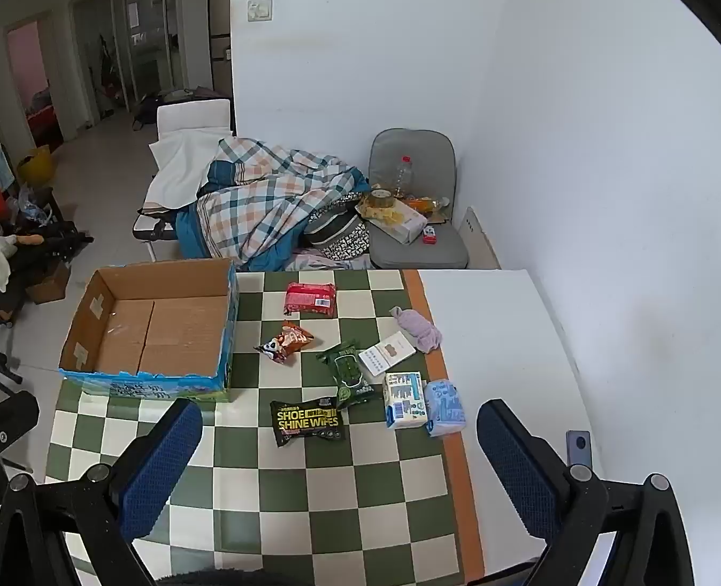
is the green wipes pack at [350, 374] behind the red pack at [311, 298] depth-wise No
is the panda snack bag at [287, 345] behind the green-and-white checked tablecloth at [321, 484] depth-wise Yes
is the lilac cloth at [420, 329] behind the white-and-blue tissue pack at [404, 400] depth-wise Yes
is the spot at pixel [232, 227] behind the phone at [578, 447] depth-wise Yes
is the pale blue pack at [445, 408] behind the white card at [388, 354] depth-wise No
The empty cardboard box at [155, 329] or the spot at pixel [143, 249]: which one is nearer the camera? The empty cardboard box at [155, 329] is nearer the lens.
